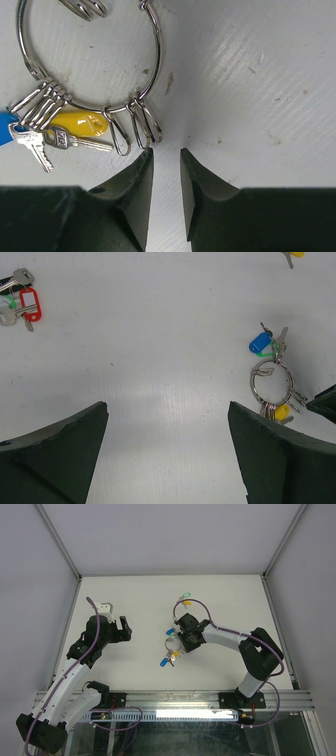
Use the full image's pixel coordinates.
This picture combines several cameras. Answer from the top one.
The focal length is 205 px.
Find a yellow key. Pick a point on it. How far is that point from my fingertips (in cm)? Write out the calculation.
Where the fingertips would meet: pixel (166, 151), depth ≈ 14.9 cm
Yellow key: pixel (79, 126), depth ≈ 14.7 cm
Forward = object depth - fingertip depth = 14.7 - 14.9 = -0.2 cm
Right of the fingertips ≈ -6.4 cm
Down from the fingertips ≈ -1.8 cm
Total distance = √(forward² + right² + down²) = √((-0.2)² + (-6.4)² + (-1.8)²) = 6.7 cm
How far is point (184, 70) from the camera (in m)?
0.125
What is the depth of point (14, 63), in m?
0.129
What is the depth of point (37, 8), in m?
0.112
